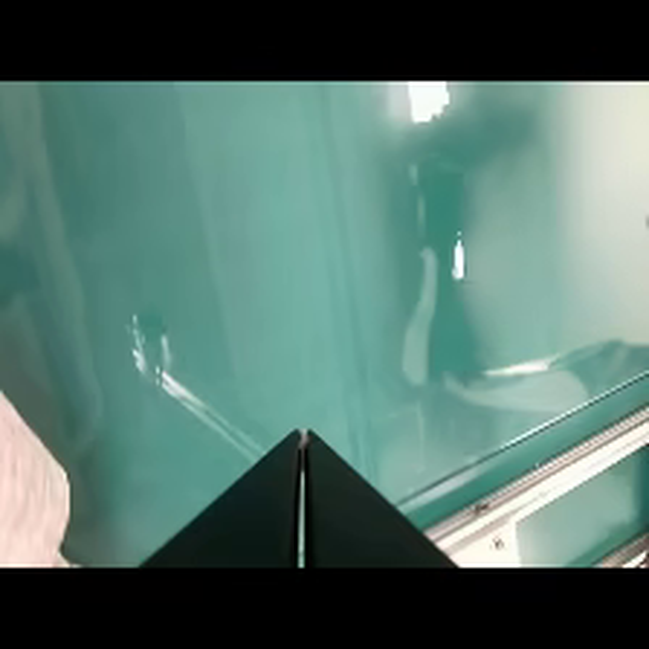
Operator: How far is the spot at x=522, y=192 from where the picture was taken in m?
Robot: The camera is 0.467 meters from the spot at x=522, y=192.
Operator: Find the depth of the spot at x=241, y=349. Give it in m.
Robot: 0.385 meters or so.
Operator: Checking: how far is the spot at x=204, y=450 from my camera right now in m?
Robot: Roughly 0.387 meters from the viewpoint.
Operator: Determine whether the spot at x=586, y=218 is located at a distance greater than 1 meter from the camera. Reply YES or NO.
Robot: NO
Operator: What is the distance between the camera and the spot at x=578, y=360 in m?
Robot: 0.532 meters from the camera.
